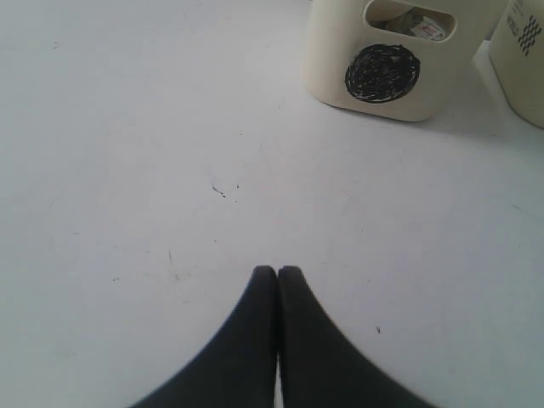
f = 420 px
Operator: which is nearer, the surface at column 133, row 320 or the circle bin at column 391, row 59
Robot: The surface at column 133, row 320
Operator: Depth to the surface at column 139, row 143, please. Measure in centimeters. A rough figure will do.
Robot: Roughly 33 centimeters
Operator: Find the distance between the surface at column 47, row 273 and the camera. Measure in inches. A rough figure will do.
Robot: Roughly 9 inches
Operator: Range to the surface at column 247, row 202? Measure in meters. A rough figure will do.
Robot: Roughly 0.30 meters
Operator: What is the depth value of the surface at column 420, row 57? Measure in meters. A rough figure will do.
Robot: Roughly 0.35 meters
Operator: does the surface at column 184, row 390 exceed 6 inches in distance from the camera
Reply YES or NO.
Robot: NO
